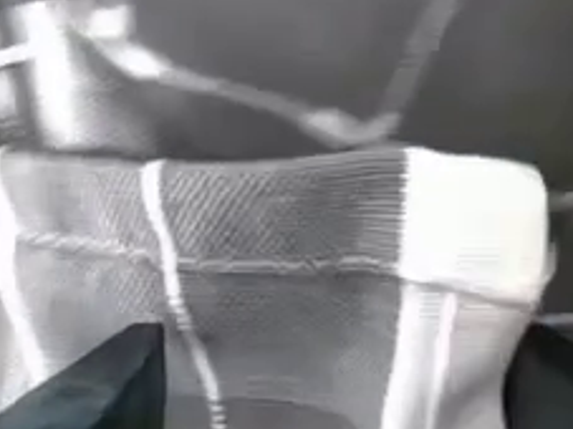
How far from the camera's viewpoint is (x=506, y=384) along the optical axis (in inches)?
3.98

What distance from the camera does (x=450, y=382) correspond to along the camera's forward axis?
0.10 m

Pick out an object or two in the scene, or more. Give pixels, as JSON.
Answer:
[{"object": "towel", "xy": [306, 248]}]

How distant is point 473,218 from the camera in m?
0.10

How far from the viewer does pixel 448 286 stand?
97 mm
